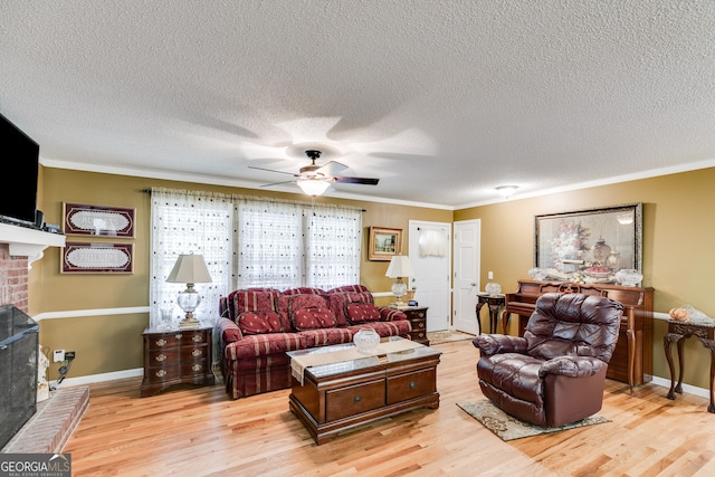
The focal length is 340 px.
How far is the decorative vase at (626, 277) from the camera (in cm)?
391.2
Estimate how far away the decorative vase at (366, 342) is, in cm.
320.1
